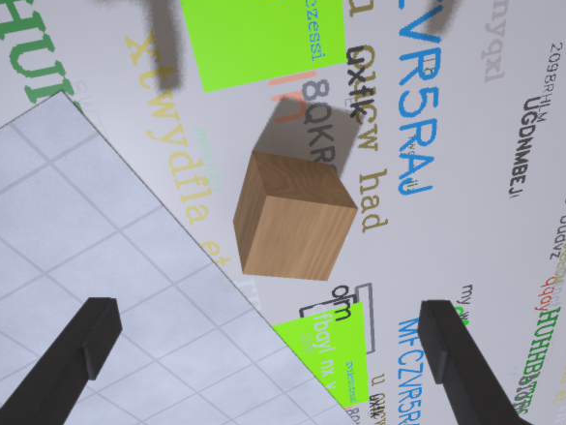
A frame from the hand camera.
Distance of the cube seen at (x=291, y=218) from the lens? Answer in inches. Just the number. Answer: 6.5
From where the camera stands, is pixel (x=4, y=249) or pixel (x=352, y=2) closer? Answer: pixel (x=352, y=2)
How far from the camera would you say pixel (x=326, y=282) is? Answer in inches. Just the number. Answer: 9.4
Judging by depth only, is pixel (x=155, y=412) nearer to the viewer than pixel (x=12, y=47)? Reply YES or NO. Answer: NO
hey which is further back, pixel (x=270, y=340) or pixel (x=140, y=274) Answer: pixel (x=270, y=340)
